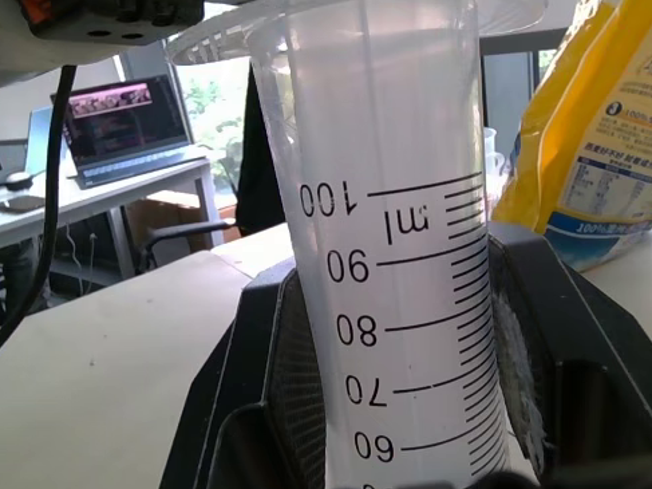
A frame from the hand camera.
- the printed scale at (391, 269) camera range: 76 millimetres
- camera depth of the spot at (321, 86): 74 millimetres
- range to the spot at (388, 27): 71 millimetres
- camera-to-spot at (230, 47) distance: 82 millimetres
